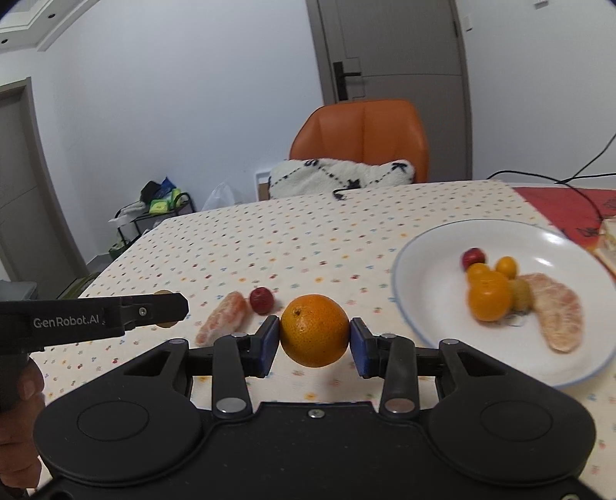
What's the depth to pixel (551, 266)?
Around 20.7 centimeters.
So which is further, pixel (186, 251) or pixel (178, 372)?
Pixel (186, 251).
Find the distance between pixel (503, 321) and the camera.
Around 18.9 centimeters.
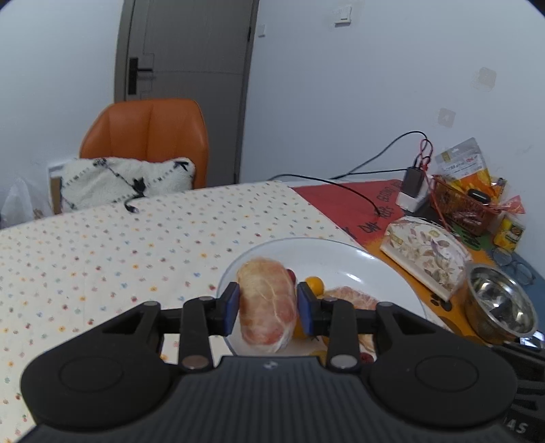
What's the depth to pixel (280, 99)?
Around 127.4 centimeters.
So which is further, pixel (221, 132) or pixel (122, 227)?
Pixel (221, 132).
Find the distance between pixel (181, 62) and the camera.
Around 124.0 centimeters.
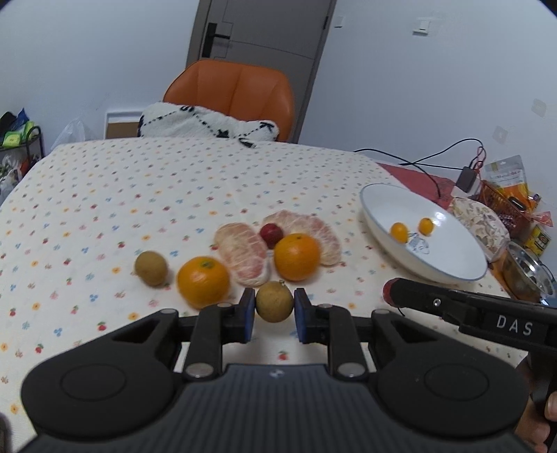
What's the depth to pixel (212, 153)?
Around 41.7 centimeters.
So which is further, pixel (301, 172) or pixel (382, 128)?
Pixel (382, 128).
Find the distance between pixel (210, 44) and the camera.
Around 121.9 centimeters.
